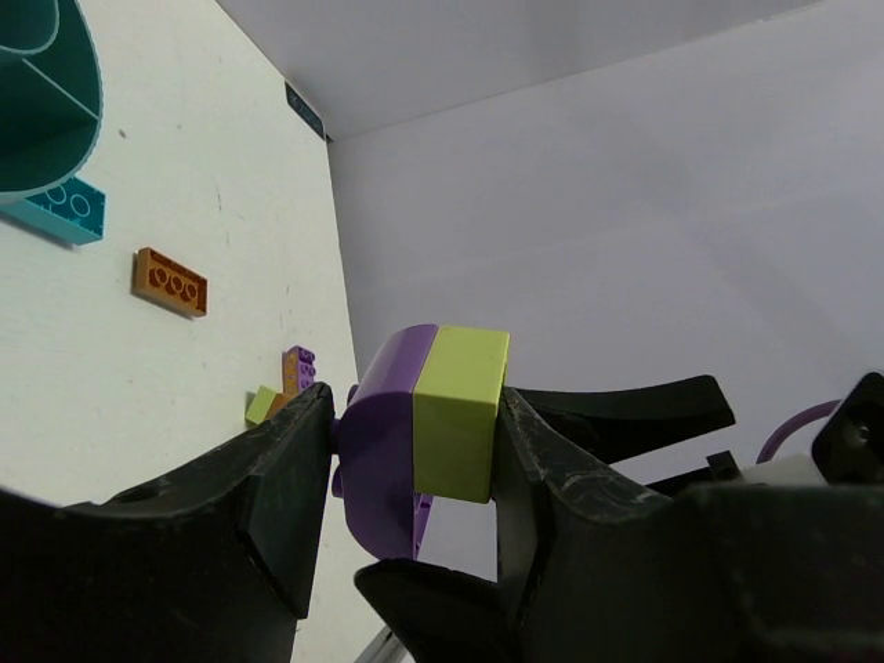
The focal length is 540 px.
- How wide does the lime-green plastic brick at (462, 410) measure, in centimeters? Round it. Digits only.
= 2
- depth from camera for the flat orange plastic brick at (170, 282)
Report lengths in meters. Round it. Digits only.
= 0.40
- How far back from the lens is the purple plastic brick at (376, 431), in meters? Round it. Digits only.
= 0.12
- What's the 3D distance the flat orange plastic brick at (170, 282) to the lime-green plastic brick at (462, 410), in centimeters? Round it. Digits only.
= 35
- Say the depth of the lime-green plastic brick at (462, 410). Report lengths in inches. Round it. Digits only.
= 5
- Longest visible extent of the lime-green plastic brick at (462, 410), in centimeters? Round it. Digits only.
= 4
